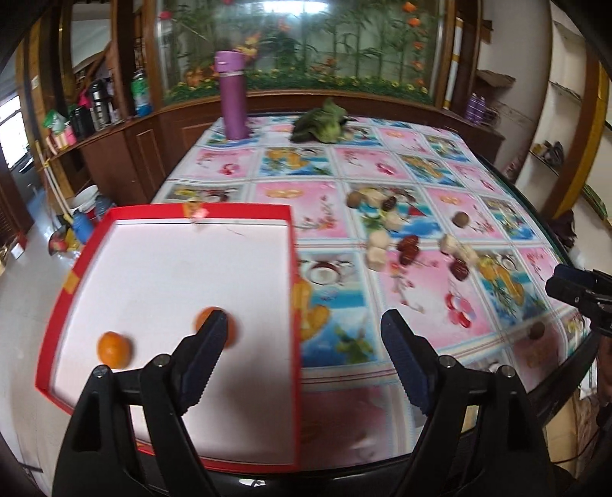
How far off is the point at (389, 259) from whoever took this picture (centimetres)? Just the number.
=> 25.6
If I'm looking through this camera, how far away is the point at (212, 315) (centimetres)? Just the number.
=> 10.1
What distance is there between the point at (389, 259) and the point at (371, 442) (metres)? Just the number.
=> 0.192
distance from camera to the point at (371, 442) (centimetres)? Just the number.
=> 12.8
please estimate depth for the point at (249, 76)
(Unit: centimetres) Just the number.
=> 104.1
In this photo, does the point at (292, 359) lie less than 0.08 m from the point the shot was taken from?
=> no
